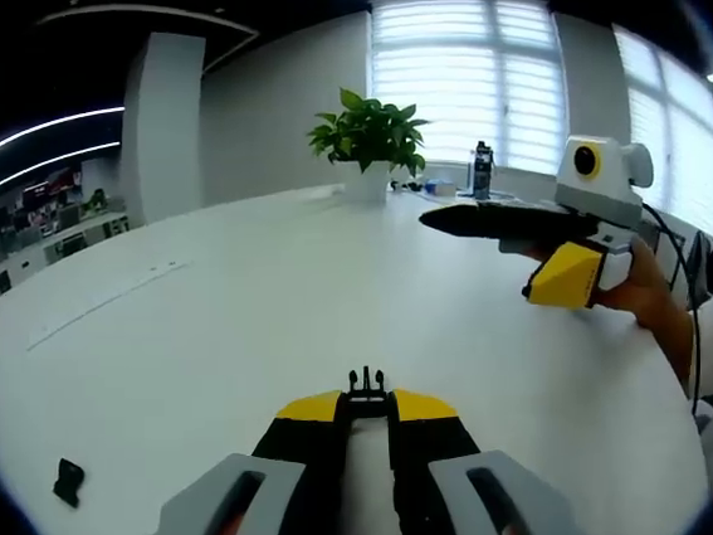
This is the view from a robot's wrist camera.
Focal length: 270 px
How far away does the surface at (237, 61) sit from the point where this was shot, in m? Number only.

2.371

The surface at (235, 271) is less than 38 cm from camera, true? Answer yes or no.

Yes

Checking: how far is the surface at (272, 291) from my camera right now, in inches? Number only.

9.6

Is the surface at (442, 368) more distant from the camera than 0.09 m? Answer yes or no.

Yes

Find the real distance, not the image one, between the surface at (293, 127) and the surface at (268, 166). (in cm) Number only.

52.9

